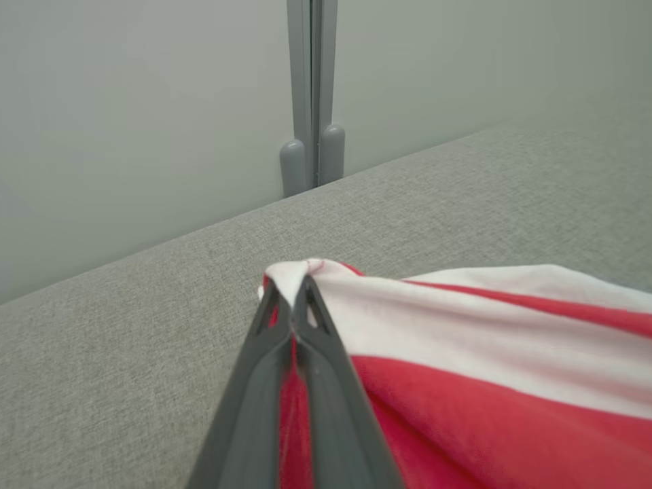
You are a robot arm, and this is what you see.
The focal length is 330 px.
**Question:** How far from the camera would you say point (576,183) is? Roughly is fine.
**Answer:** Roughly 23cm.

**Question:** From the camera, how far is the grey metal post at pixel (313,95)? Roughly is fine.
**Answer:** Approximately 43cm.

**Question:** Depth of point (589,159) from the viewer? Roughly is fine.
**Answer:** It's roughly 25cm from the lens.

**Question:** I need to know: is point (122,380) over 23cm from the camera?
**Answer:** no

